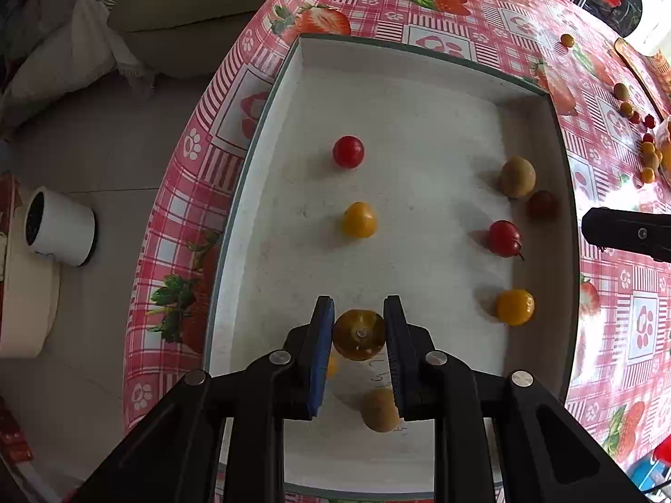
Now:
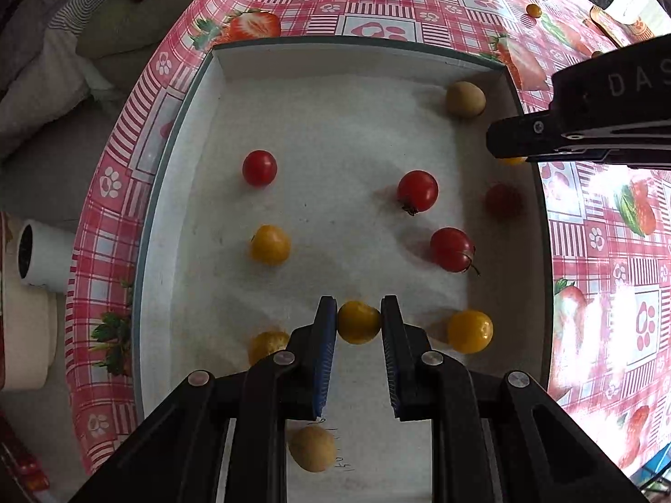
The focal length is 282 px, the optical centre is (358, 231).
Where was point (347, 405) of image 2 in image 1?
hidden
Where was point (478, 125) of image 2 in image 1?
[522, 138]
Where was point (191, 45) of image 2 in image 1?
[269, 28]
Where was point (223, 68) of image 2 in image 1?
[302, 56]
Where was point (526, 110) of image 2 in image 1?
[562, 134]
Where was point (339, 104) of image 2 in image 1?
[412, 106]
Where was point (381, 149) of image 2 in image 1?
[448, 150]
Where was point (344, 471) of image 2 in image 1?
[399, 436]
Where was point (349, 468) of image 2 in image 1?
[405, 433]
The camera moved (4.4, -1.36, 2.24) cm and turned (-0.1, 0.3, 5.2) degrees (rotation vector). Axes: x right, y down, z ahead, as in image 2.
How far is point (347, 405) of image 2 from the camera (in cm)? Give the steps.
Match in image 1: hidden, so can't triangulate
Depth by eye ≈ 12.8 cm
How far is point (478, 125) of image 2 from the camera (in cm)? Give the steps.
Match in image 1: (522, 138)
Lens distortion: too large to triangulate
Depth by eye ≈ 17.6 cm
